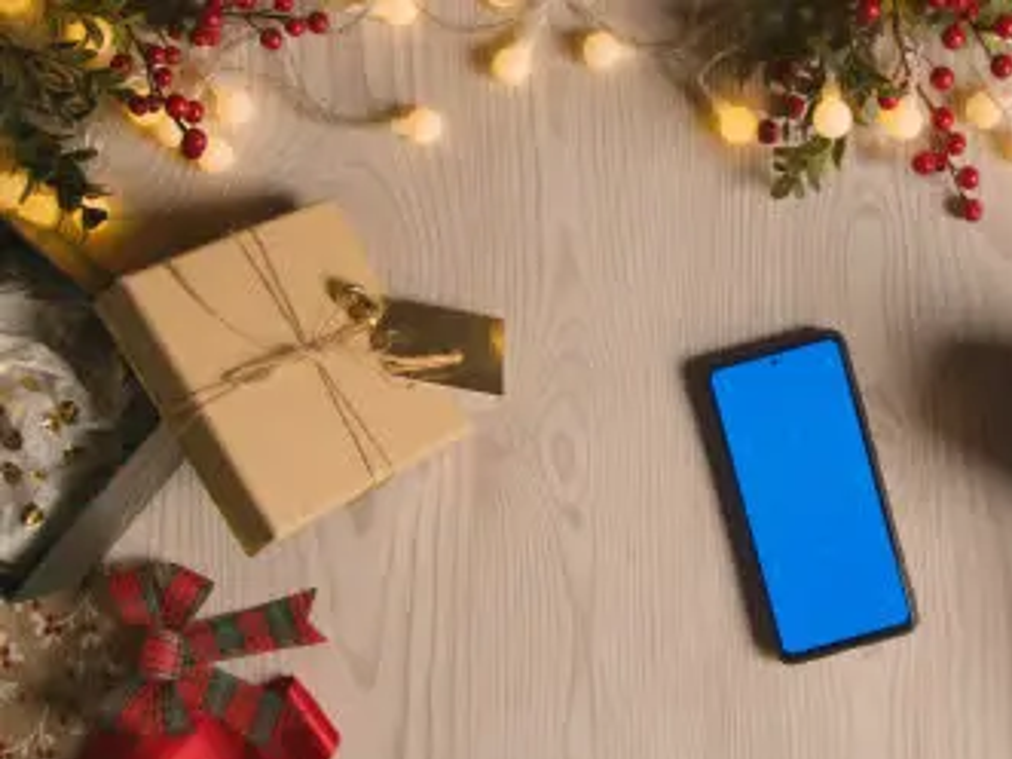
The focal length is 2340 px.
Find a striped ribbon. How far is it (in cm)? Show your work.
Location: (197, 653)
Opposite edges: (120, 616), (322, 641)
Span in the image = sqrt((322 - 120)^2 + (641 - 616)^2) = 204 px
Physical span ≈ 10.1 cm
Depth = focal length * physical span / span in the image = 2340 * 10.1 / 204 = 115.9 cm
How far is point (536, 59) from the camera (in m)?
1.20
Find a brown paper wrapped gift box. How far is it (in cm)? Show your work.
Location: (273, 374)
Opposite edges: (178, 258), (371, 488)
Span in the image = sqrt((371 - 178)^2 + (488 - 258)^2) = 300 px
Physical span ≈ 14.3 cm
Depth = focal length * physical span / span in the image = 2340 * 14.3 / 300 = 111.5 cm
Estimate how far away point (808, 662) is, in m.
1.19
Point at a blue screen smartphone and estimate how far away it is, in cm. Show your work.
Location: (808, 494)
Opposite edges: (765, 344), (848, 647)
Span in the image = sqrt((848 - 765)^2 + (647 - 344)^2) = 314 px
Physical span ≈ 15.8 cm
Depth = focal length * physical span / span in the image = 2340 * 15.8 / 314 = 117.7 cm
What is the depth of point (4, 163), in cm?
113.5
